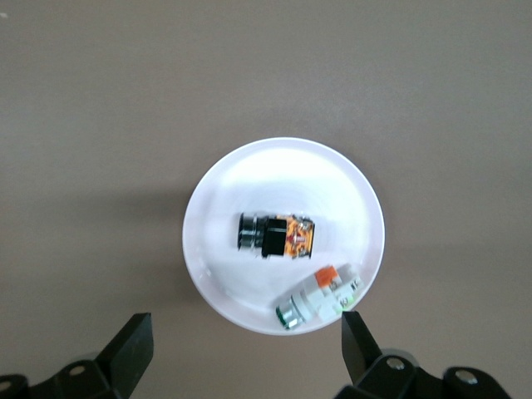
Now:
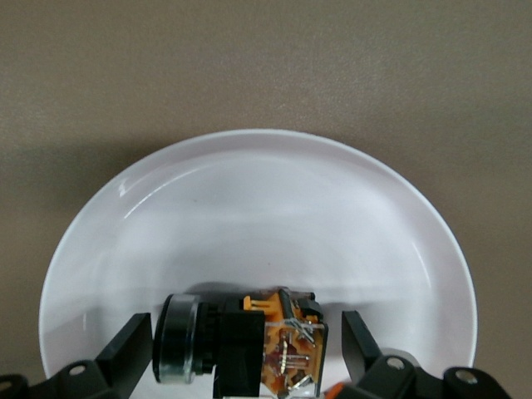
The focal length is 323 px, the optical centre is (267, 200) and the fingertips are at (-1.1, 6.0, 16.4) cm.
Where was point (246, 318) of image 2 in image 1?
[278, 221]
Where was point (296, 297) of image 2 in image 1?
[300, 216]
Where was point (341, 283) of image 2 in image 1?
[322, 212]
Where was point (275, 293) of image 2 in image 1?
[290, 216]
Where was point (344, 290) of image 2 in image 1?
[324, 216]
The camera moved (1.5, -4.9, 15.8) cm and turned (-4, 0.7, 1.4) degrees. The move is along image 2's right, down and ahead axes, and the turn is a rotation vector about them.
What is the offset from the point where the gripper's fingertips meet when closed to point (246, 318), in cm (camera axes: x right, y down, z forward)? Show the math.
In image 1: (278, 221)
Lens distortion: small
Corrected for the turn = (278, 221) rotated by (4, -0.7, -1.4) degrees = (274, 198)
Parallax in y = 198 − 318 = -120 px
Pixels from centre = 198 − 200 = -2 px
Depth = (focal length × move down − pixels from centre × move ahead) / parallax = (323 × (-4.9) − (-2) × 15.8) / (-120) = (-1582.7 − (-31.6)) / (-120) = -1551.1 / (-120) = 12.9 cm
Right of the camera = (x − centre x) × depth / focal length = (246 − 267) × 12.9 / 323 = -0.8 cm
Down from the camera = (y − centre y) × depth / focal length = (318 − 200) × 12.9 / 323 = 4.7 cm
From the fingertips = (right, down, depth) − fingertips = (-0.8, 4.7, 12.9) − (-1.1, 6.0, 16.4) = (0.3, -1.3, -3.5) cm
Between the fingers? maybe
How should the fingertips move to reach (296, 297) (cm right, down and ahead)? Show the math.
In image 1: (300, 216)
Lens distortion: small
Corrected for the turn = (300, 216) rotated by (4, -0.7, -1.4) degrees = (296, 193)
Parallax in y = 193 − 297 = -104 px
Pixels from centre = 193 − 200 = -7 px
Depth = (focal length × move down − pixels from centre × move ahead) / parallax = (323 × (-4.9) − (-7) × 15.8) / (-104) = (-1582.7 − (-110.6)) / (-104) = -1472.1 / (-104) = 14.2 cm
Right of the camera = (x − centre x) × depth / focal length = (296 − 267) × 14.2 / 323 = 1.3 cm
Down from the camera = (y − centre y) × depth / focal length = (297 − 200) × 14.2 / 323 = 4.3 cm
From the fingertips = (right, down, depth) − fingertips = (1.3, 4.3, 14.2) − (-1.1, 6.0, 16.4) = (2.4, -1.7, -2.2) cm
Between the fingers? no
